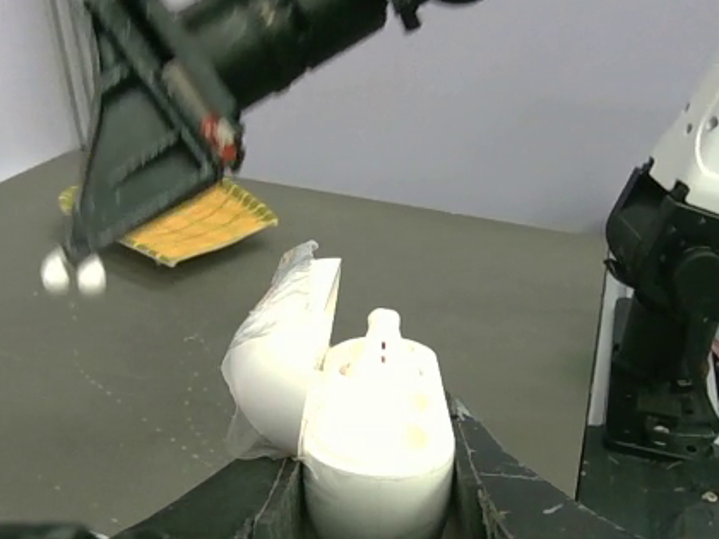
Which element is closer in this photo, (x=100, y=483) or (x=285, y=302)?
(x=285, y=302)

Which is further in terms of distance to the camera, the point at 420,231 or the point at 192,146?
the point at 420,231

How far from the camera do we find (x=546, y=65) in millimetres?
732

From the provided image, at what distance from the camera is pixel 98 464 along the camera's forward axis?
0.42 m

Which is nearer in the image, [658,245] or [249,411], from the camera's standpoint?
[249,411]

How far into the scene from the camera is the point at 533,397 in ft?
1.58

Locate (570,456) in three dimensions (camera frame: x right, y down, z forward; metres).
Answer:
(0.140, 0.123, 0.430)

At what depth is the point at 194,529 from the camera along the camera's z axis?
75mm

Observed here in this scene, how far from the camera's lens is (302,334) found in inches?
4.20

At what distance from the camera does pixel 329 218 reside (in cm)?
74.8

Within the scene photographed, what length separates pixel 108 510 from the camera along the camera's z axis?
384 mm

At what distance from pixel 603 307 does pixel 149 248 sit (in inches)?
16.25

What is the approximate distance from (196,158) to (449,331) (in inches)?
11.64

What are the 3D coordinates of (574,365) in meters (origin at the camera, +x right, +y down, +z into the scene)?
(0.169, 0.076, 0.518)

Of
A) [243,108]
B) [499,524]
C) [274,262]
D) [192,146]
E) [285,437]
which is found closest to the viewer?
[499,524]

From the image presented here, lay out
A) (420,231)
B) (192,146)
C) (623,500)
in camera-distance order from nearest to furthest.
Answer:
(192,146)
(623,500)
(420,231)

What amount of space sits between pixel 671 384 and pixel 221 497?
0.45 metres

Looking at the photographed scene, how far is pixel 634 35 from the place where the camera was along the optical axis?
69.2 centimetres

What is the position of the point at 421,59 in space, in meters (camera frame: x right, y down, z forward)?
(0.071, -0.236, 0.774)

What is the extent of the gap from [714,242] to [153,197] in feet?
1.08

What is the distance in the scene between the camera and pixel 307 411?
0.336ft

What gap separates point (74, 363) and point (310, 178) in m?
0.45

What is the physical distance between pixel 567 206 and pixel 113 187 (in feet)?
1.94
